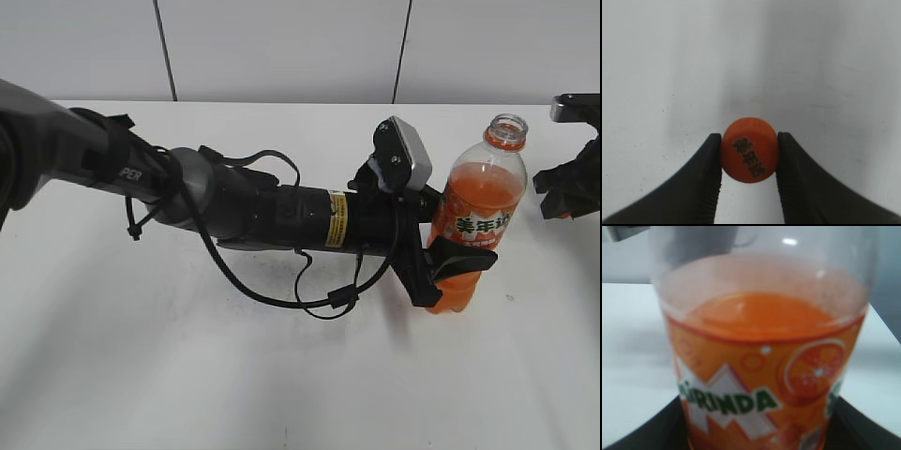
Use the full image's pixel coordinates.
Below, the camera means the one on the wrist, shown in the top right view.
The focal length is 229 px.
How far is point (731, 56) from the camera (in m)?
0.149
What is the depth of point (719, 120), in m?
0.152
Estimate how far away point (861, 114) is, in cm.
14.7
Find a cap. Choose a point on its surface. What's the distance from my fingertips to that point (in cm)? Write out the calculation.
Where the fingertips would meet: pixel (750, 151), depth ~ 12.1 cm
Cap: pixel (750, 149), depth ~ 10.9 cm
Ahead = object depth - fingertip depth = 10.9 - 12.1 = -1.2 cm
Right of the fingertips ~ 0.0 cm
Down from the fingertips ~ -0.3 cm
Distance = sqrt(ahead**2 + right**2 + down**2) = sqrt((-1.2)**2 + 0.0**2 + (-0.3)**2) = 1.2 cm
